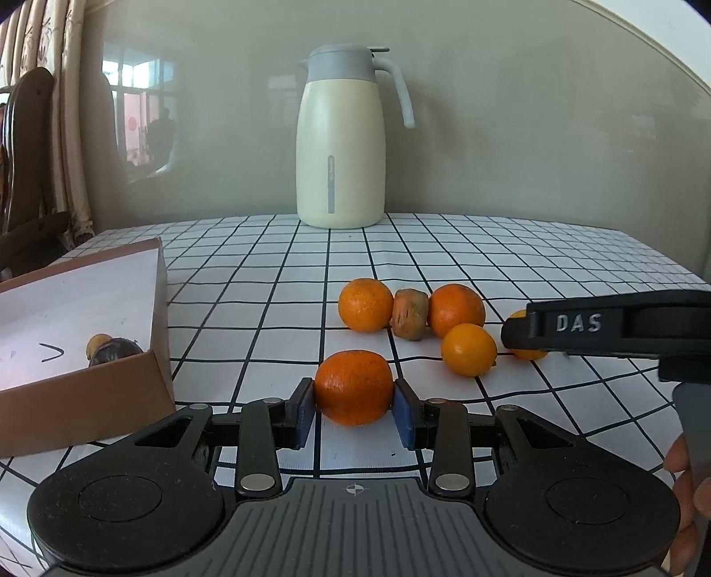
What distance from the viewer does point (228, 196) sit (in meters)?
0.553

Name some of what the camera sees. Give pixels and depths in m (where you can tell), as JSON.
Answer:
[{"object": "cardboard box", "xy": [89, 391], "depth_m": 0.118}, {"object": "wooden chair", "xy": [27, 169]}, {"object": "brownish spoiled fruit", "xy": [410, 313], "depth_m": 0.211}, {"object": "cream thermos jug", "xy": [340, 142], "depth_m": 0.402}]

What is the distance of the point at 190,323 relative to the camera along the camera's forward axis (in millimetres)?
239

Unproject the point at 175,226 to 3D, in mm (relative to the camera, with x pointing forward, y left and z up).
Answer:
(510, 316, 141)

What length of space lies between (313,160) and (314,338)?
0.960ft

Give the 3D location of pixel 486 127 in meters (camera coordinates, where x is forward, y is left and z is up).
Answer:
(0.511, -0.239, 0.329)

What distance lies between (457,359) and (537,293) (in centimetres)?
17.1

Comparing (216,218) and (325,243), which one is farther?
(216,218)

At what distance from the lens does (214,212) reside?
564 mm

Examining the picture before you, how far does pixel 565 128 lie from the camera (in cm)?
50.4

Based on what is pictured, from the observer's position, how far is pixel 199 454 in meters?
0.071

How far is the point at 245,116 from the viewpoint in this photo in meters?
0.489

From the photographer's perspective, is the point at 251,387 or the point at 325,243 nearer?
the point at 251,387

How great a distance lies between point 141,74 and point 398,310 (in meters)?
0.666

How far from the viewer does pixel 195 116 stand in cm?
47.9

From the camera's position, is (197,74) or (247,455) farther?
(197,74)

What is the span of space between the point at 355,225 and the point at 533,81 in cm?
47.0

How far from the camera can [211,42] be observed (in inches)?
16.29
